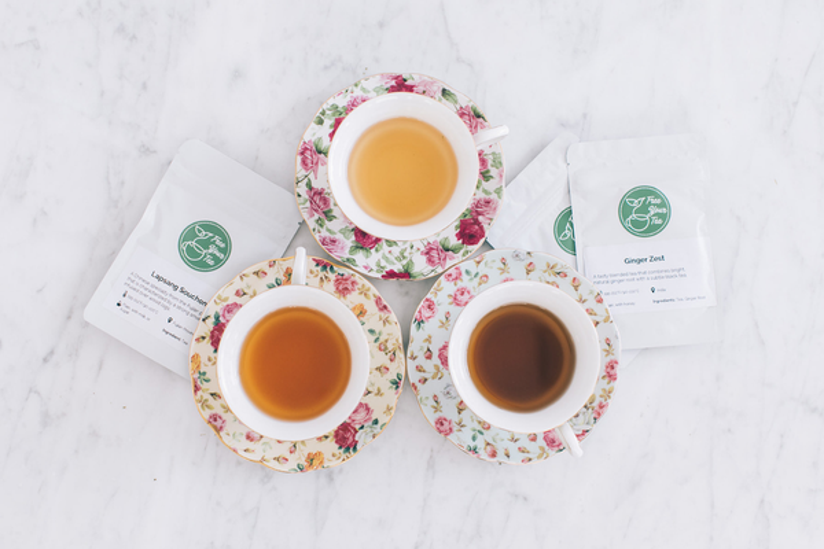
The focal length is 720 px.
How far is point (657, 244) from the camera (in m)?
0.511
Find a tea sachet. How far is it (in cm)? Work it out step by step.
Pixel: (647, 236)
Edge pixels: (625, 140), (672, 343)
Apparent size = √((672 − 625)² + (343 − 140)²) = 208 px
Real size ≈ 14.9 cm
Distance = focal length × real size ÷ apparent size = 720 × 14.9 ÷ 208 = 51.6 cm
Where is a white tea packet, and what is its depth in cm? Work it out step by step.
Pixel: (188, 250)
Edge pixels: (120, 338), (252, 173)
Apparent size = √((252 − 120)² + (338 − 173)²) = 211 px
Real size ≈ 14.8 cm
Distance = focal length × real size ÷ apparent size = 720 × 14.8 ÷ 211 = 50.5 cm
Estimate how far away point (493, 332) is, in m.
0.471
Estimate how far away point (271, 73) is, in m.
0.517
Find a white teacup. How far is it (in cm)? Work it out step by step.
Pixel: (256, 316)
Edge pixels: (276, 438), (305, 250)
Apparent size = √((305 − 276)² + (438 − 250)²) = 190 px
Real size ≈ 11.7 cm
Distance = focal length × real size ÷ apparent size = 720 × 11.7 ÷ 190 = 44.3 cm
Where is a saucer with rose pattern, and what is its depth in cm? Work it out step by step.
Pixel: (368, 402)
Edge pixels: (190, 369), (404, 361)
Apparent size = √((404 − 190)² + (369 − 361)²) = 214 px
Real size ≈ 14.4 cm
Distance = focal length × real size ÷ apparent size = 720 × 14.4 ÷ 214 = 48.4 cm
